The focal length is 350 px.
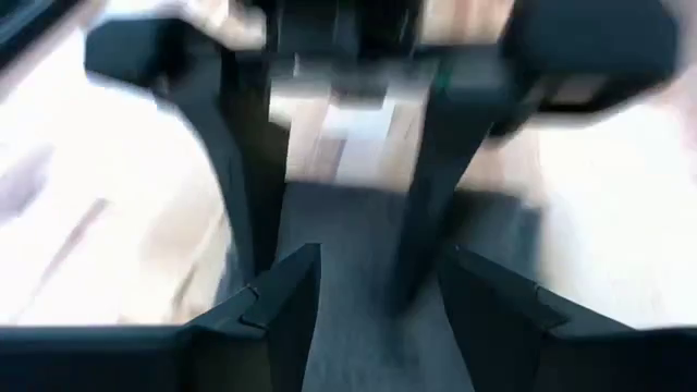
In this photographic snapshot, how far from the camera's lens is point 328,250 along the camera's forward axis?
17.7 cm

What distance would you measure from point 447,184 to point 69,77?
13.64 inches

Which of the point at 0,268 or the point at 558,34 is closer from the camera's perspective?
the point at 558,34

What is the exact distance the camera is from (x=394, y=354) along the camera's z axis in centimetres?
14.8

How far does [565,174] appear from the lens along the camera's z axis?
0.611ft

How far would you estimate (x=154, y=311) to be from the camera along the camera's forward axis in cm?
17.2

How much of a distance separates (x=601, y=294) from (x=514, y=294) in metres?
0.112

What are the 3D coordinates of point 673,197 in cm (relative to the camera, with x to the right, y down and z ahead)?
(15.8, -0.1, 17.1)

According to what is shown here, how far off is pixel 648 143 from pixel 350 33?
0.176 metres

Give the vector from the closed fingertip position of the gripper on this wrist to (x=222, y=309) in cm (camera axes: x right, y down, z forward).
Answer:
(-3.3, 0.1, -4.6)

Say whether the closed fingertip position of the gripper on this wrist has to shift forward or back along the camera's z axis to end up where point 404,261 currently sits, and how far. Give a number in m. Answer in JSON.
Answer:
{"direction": "forward", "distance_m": 0.031}

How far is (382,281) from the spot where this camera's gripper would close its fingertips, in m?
0.059

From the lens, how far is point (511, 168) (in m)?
0.193

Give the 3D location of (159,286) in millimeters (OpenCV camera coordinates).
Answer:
(-98, 45, 179)

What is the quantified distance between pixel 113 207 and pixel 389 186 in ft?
0.551

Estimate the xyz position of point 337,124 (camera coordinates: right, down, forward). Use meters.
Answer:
(-0.009, -0.048, 0.227)

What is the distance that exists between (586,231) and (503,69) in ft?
0.322

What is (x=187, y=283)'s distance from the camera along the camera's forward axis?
17.8 cm

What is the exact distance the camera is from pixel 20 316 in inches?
7.09

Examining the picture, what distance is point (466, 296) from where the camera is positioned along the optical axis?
86mm

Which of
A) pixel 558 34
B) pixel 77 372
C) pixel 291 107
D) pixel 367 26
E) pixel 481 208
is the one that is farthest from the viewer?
pixel 291 107

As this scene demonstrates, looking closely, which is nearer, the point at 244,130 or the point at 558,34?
the point at 558,34

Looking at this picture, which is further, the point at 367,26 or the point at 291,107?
the point at 291,107

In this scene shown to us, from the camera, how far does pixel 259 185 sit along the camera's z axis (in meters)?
0.159

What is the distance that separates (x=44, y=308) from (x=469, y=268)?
215 mm

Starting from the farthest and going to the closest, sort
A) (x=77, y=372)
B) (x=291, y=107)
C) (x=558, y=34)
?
1. (x=291, y=107)
2. (x=558, y=34)
3. (x=77, y=372)

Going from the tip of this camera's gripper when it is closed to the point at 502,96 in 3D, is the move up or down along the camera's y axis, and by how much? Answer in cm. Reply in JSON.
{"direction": "up", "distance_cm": 5.2}
